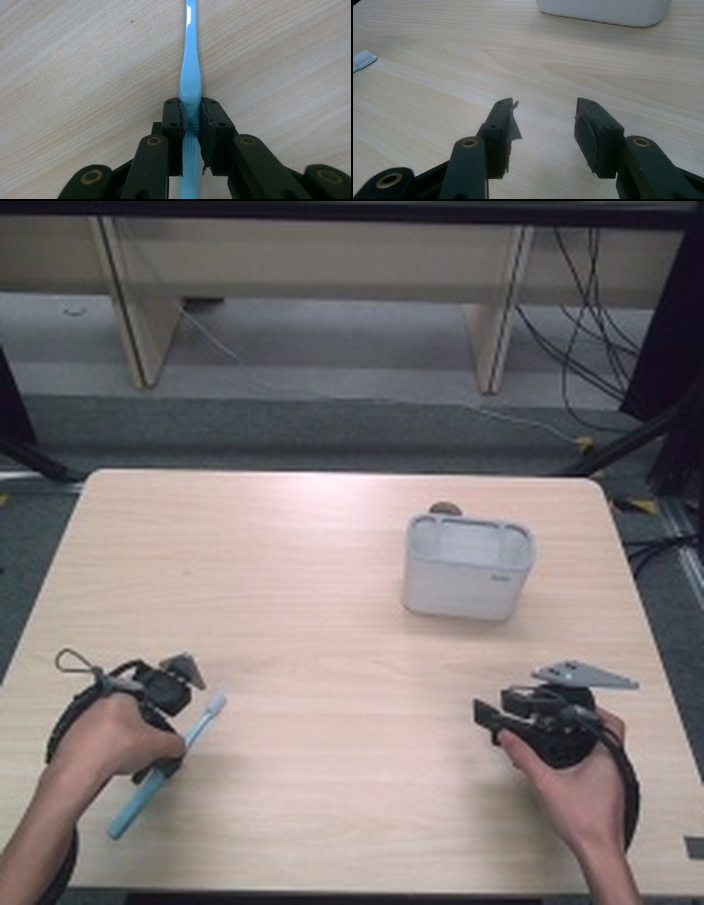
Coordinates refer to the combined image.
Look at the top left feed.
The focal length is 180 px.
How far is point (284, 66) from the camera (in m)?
0.103
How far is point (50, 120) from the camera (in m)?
0.110
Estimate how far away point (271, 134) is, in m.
0.113
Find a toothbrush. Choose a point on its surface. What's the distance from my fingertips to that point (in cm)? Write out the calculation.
Where the fingertips would meet: at (190, 111), depth ≈ 11.4 cm
Toothbrush: at (190, 78), depth ≈ 9.7 cm
Ahead = object depth − fingertip depth = 9.7 − 11.4 = -1.7 cm
Right of the fingertips ≈ -0.1 cm
Down from the fingertips ≈ -1.9 cm
Straight-line distance = √(ahead² + right² + down²) = √((-1.7)² + (-0.1)² + (-1.9)²) = 2.6 cm
